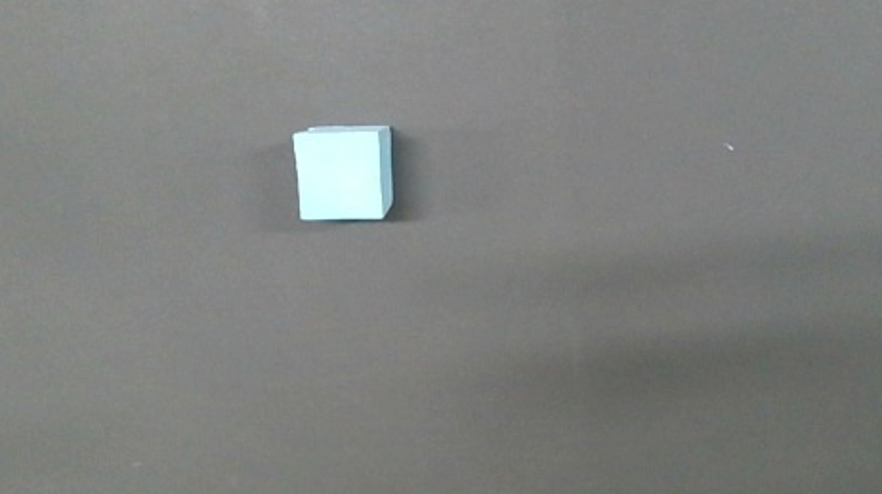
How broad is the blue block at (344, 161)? around 62 mm
